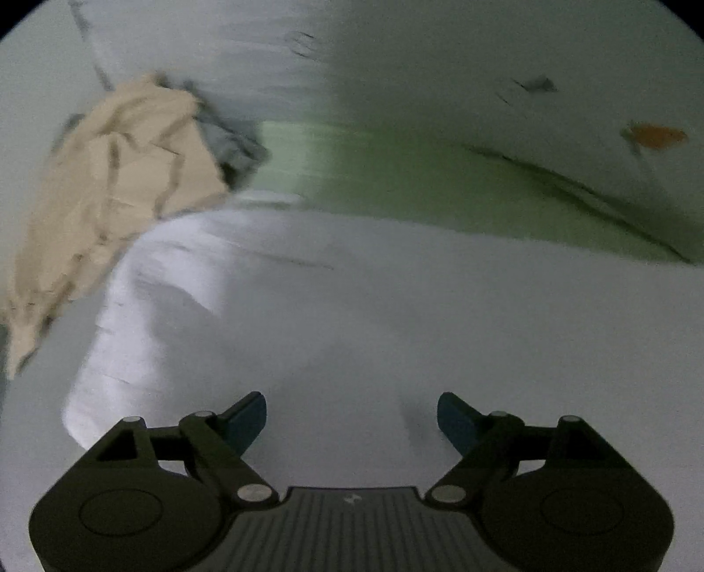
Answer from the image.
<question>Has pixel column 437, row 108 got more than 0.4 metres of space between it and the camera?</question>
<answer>No</answer>
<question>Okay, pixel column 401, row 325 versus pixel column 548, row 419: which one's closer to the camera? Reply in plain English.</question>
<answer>Pixel column 548, row 419, I think.</answer>
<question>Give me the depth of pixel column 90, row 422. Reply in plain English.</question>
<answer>Somewhere near 0.196 metres.</answer>
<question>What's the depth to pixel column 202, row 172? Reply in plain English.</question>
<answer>0.337 metres.</answer>
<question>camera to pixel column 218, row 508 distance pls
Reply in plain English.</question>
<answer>It's roughly 0.052 metres from the lens.</answer>
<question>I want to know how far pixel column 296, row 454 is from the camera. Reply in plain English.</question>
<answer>Roughly 0.179 metres from the viewpoint.</answer>
